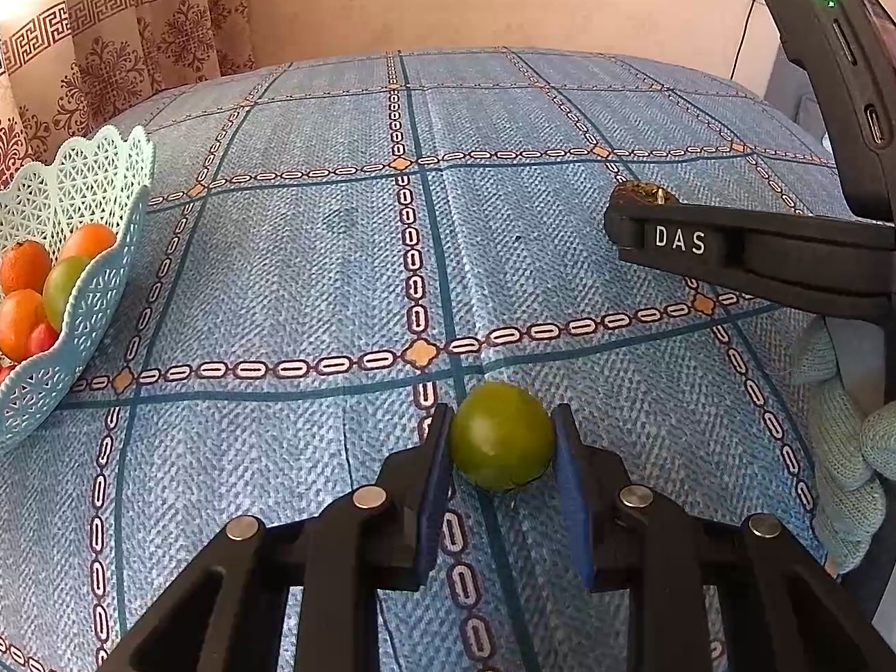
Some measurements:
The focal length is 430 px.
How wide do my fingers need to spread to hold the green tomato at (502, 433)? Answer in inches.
1
